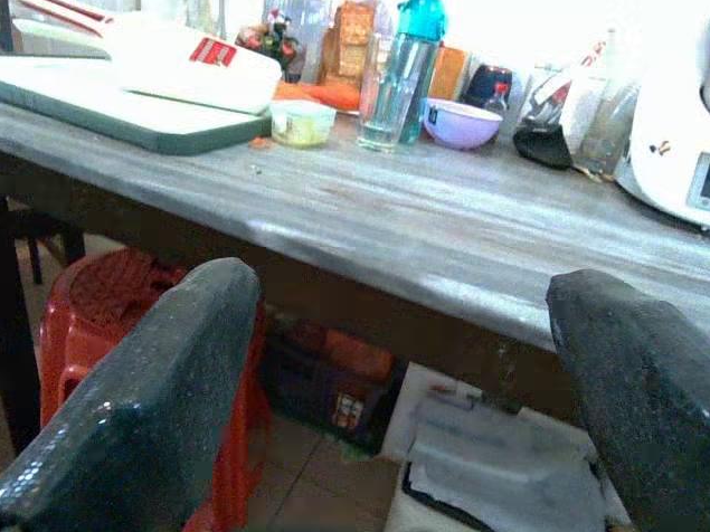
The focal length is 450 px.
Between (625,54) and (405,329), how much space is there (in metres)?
0.739

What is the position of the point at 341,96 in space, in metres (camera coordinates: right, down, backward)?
(-0.024, -0.312, -0.833)

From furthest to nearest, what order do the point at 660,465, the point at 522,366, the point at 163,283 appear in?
the point at 163,283 > the point at 522,366 > the point at 660,465

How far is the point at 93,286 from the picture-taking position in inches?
25.64

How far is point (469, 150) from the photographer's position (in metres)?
0.753

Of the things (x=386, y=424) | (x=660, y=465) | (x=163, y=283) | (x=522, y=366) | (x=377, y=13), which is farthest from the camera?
(x=386, y=424)

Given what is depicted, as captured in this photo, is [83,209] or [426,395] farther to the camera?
[426,395]

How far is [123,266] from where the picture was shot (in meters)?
0.708

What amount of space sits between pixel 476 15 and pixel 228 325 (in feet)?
3.077

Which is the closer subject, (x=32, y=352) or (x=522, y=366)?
(x=522, y=366)

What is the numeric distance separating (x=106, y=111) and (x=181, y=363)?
0.486 meters

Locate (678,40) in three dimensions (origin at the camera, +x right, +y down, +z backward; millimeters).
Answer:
(452, -315, -630)

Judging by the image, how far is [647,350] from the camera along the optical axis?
68 millimetres

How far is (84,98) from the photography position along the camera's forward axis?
487 mm

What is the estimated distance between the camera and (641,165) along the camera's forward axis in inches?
23.26

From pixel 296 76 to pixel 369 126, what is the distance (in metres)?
0.345

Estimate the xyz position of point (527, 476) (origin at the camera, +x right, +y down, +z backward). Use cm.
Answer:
(28.1, 34.3, -74.1)

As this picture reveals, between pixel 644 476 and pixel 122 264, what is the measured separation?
2.492 ft

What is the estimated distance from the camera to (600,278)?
9.3cm

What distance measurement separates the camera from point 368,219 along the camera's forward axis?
387mm

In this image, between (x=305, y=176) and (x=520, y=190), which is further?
(x=520, y=190)

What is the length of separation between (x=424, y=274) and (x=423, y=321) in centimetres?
4.3

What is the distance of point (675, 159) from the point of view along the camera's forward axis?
58.3cm
